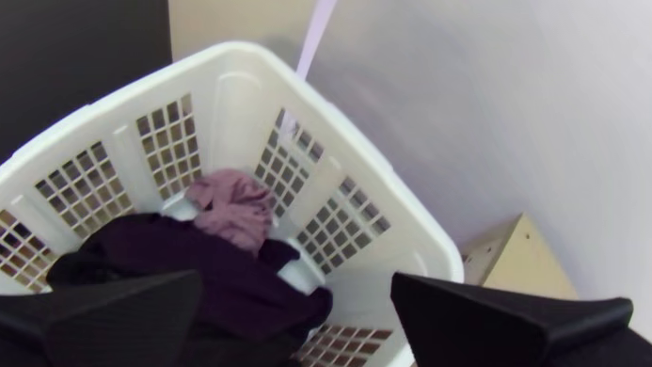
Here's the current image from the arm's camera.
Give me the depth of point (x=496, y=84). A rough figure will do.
Around 0.38 metres
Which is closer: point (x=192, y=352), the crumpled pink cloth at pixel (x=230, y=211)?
Point (x=192, y=352)
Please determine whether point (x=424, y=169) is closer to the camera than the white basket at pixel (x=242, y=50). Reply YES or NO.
NO
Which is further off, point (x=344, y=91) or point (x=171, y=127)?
Point (x=344, y=91)
